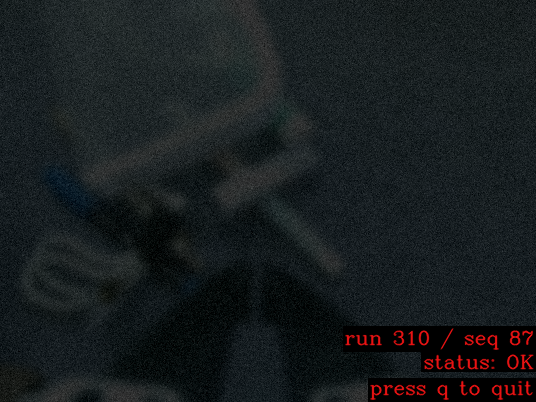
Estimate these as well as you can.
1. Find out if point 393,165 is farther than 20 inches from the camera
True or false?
false
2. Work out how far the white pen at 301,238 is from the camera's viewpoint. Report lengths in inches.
8.0 inches
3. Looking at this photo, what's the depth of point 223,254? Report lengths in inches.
8.6 inches
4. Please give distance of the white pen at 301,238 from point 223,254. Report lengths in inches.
1.9 inches
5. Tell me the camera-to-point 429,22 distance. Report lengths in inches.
8.4 inches
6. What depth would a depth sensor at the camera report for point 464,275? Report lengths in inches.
7.9 inches
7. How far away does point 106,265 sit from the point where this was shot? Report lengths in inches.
9.0 inches
